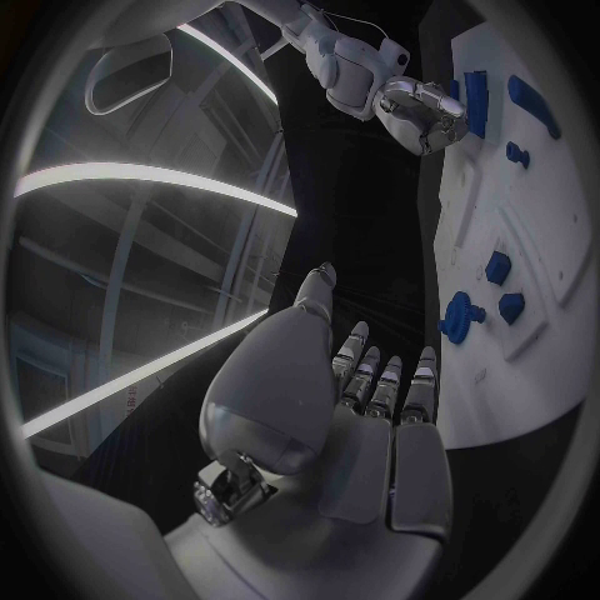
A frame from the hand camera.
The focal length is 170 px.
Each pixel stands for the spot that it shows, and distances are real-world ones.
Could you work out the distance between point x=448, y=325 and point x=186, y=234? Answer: 2.7 m
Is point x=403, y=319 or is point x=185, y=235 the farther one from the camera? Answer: point x=185, y=235
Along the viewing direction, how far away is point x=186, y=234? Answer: 2.0 m
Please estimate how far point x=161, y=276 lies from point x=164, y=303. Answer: 0.3 m
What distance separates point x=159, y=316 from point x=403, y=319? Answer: 3.0 m
